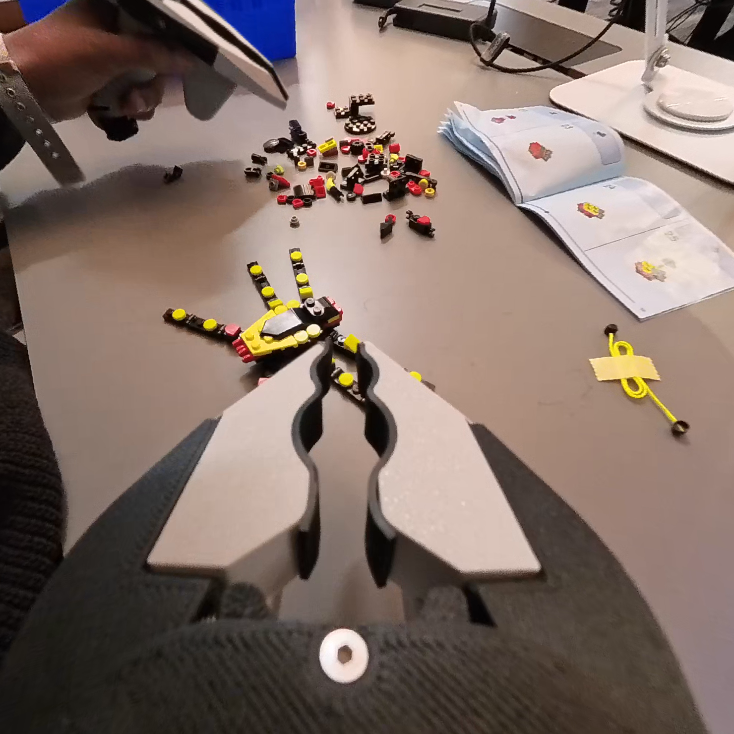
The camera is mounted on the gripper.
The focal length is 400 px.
Question: What is the distance between the camera and point (228, 521)? Use cm.
Answer: Approx. 6.9 cm.

Question: Report the point-to-point distance between point (143, 116) and point (80, 135). Use cm.
Answer: Approx. 12.8 cm.

Question: If I'm looking through this camera, how far away is point (531, 157)? Use cm.
Answer: Approx. 33.8 cm.

Question: Is the separation between point (228, 218) and the camera under 40 cm? Answer yes or no.
Answer: Yes.

